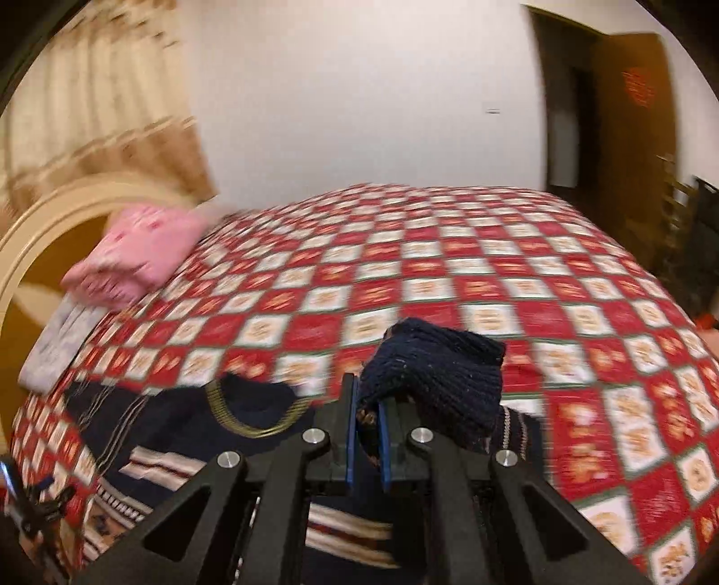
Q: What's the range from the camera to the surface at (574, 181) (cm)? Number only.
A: 274.6
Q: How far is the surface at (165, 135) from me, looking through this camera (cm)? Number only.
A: 102.3
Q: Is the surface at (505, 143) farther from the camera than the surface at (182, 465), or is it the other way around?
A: surface at (505, 143)
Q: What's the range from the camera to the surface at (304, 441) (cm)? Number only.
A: 7.5
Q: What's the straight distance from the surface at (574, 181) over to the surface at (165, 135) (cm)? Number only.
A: 456.0
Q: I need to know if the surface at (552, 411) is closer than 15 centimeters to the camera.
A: No.
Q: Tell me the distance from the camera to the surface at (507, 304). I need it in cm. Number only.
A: 41.7
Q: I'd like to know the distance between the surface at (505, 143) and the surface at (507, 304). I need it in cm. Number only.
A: 185.5
